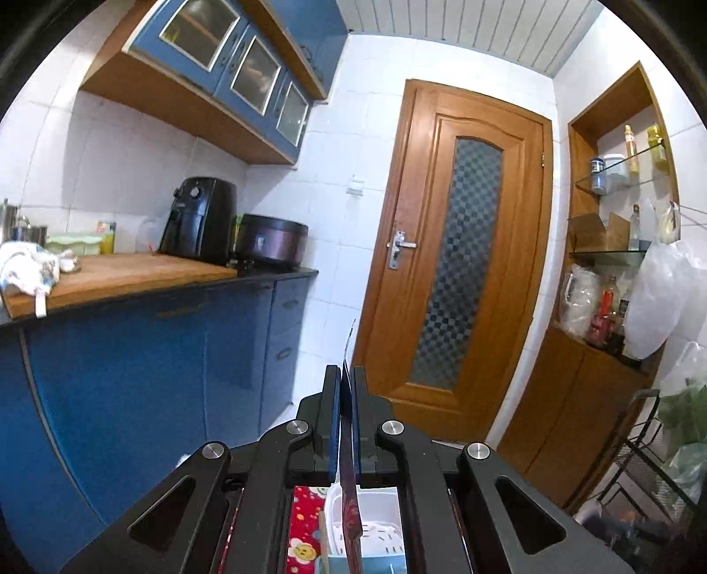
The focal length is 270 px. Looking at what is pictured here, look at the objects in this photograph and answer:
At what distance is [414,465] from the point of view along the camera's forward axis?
0.061m

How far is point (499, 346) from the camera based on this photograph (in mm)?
1186

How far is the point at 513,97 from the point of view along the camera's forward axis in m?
1.008

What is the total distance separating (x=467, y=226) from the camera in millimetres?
1169

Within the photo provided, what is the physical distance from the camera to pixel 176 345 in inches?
20.34

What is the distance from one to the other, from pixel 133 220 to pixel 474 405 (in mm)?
1694

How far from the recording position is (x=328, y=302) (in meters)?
1.342

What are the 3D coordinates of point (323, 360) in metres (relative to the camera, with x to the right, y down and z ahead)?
(-0.128, 0.303, 1.391)

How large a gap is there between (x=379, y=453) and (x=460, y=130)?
4.873 feet

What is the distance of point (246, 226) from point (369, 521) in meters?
1.046

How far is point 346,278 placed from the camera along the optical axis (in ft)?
4.316

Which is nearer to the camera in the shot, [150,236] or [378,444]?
[378,444]

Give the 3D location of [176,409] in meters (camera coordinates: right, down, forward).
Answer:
(-0.420, 0.261, 0.532)

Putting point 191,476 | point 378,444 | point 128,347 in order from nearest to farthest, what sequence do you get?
point 191,476, point 378,444, point 128,347

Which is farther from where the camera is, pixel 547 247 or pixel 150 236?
pixel 547 247

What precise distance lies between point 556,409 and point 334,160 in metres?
1.536

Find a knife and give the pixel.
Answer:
[350,499]

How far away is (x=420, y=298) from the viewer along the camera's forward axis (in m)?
1.253
